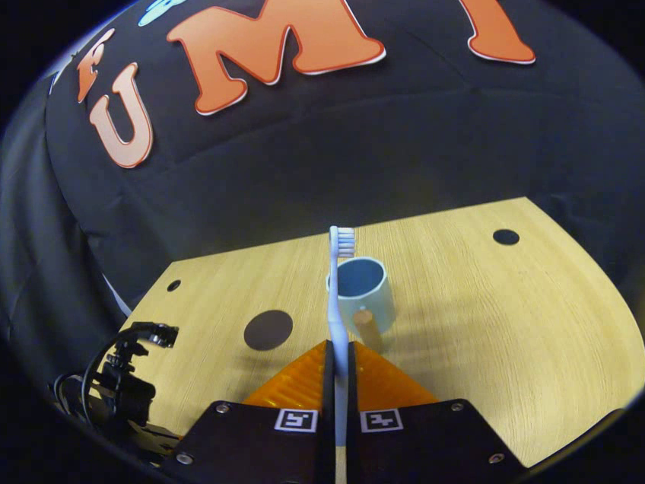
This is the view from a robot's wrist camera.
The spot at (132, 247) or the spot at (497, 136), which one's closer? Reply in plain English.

Closer: the spot at (497, 136)

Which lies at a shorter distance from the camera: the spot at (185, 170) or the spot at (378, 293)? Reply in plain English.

The spot at (378, 293) is closer.

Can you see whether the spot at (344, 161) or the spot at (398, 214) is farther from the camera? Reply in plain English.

The spot at (398, 214) lies farther out.

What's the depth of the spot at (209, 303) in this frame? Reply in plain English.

Somewhere near 47.1 centimeters.

